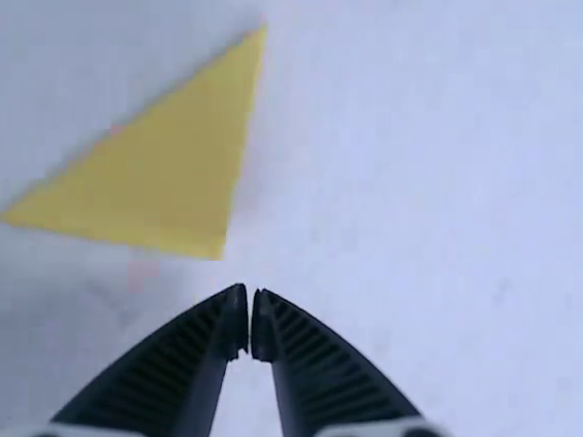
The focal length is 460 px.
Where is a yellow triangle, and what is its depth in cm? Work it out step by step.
Location: (158, 165)
Endpoints: (130, 120), (223, 249)
Size in the image = sqrt((223 - 130)**2 + (249 - 120)**2) = 159 px
Real size ~ 5.3 cm
Depth = focal length * real size / size in the image = 460 * 5.3 / 159 = 15.3 cm
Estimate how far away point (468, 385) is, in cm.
18.1
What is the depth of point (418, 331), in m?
0.175
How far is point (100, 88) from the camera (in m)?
0.147
